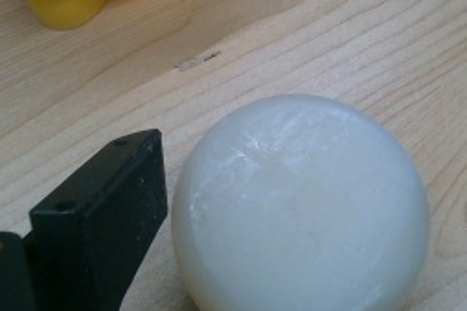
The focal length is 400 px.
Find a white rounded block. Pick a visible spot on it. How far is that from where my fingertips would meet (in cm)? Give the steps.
Where the fingertips would meet: at (313, 157), depth ≈ 11.4 cm
White rounded block: at (300, 210), depth ≈ 9.6 cm
Ahead = object depth - fingertip depth = 9.6 - 11.4 = -1.8 cm
Right of the fingertips ≈ -0.5 cm
Down from the fingertips ≈ 1.2 cm
Distance = sqrt(ahead^2 + right^2 + down^2) = sqrt((-1.8)^2 + (-0.5)^2 + 1.2^2) = 2.2 cm
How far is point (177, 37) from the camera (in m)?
0.162
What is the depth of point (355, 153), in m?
0.102
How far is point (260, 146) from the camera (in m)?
0.102
